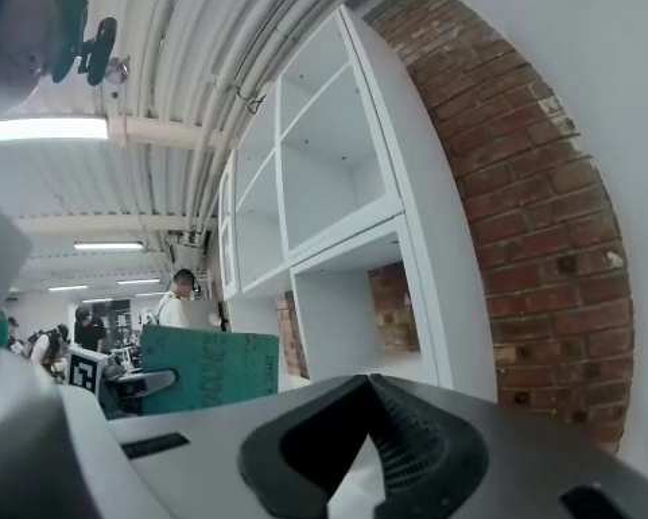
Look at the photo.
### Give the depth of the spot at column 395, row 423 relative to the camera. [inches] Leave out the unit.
2.7

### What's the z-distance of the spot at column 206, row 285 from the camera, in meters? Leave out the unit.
3.588

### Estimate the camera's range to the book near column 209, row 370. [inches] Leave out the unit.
12.4

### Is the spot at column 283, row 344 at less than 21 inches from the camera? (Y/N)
N

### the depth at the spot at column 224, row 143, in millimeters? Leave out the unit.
1568

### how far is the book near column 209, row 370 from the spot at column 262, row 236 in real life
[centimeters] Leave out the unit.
60.5

